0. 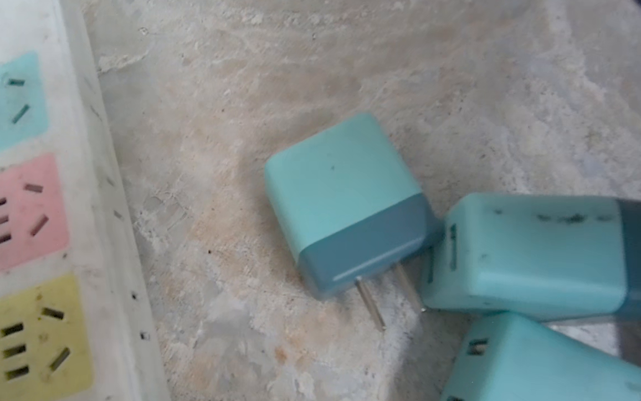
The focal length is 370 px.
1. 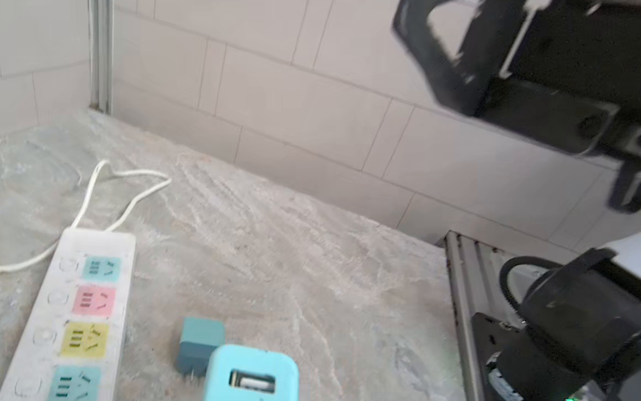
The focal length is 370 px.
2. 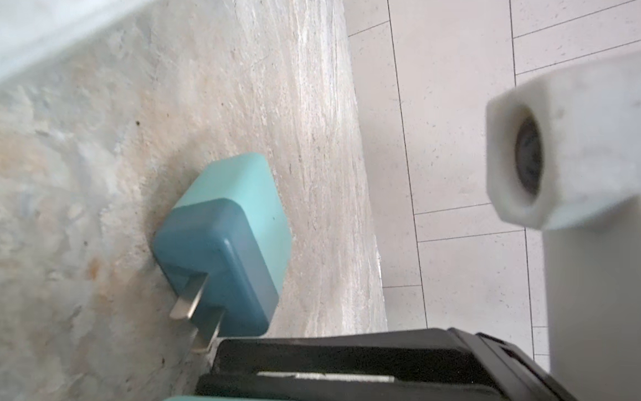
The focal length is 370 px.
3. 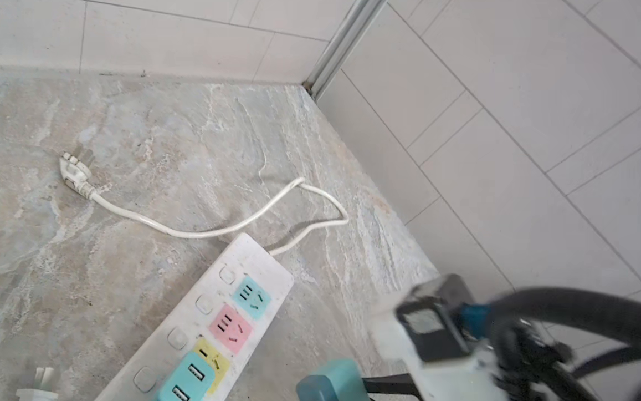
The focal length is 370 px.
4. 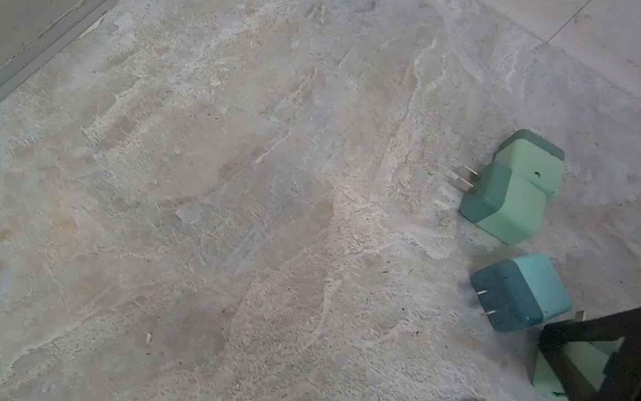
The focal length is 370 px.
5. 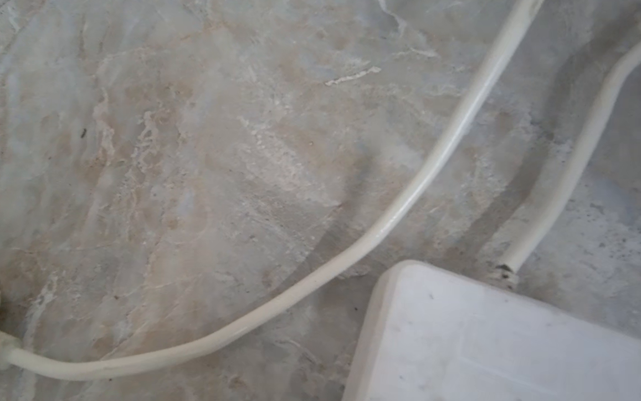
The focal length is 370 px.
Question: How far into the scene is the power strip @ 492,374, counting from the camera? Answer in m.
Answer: 0.127

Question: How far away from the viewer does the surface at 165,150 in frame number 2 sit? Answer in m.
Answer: 0.111

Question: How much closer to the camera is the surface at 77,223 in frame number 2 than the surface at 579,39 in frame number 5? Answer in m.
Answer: 0.137

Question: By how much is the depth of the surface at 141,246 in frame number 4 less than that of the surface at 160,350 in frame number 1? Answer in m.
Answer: 0.100

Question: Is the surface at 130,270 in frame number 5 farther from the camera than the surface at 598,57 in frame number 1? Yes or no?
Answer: No

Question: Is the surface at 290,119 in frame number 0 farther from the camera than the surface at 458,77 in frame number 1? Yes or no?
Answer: No

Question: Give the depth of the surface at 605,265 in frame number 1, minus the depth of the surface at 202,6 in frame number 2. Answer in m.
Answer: 0.229

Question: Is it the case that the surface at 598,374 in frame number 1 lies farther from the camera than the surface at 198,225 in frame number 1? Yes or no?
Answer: No

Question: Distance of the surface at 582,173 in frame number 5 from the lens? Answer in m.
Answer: 0.186

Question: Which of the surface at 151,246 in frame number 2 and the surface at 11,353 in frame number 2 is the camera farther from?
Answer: surface at 151,246 in frame number 2

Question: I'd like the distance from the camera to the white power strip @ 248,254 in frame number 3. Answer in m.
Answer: 0.377

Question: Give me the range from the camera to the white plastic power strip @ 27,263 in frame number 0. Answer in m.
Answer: 0.096

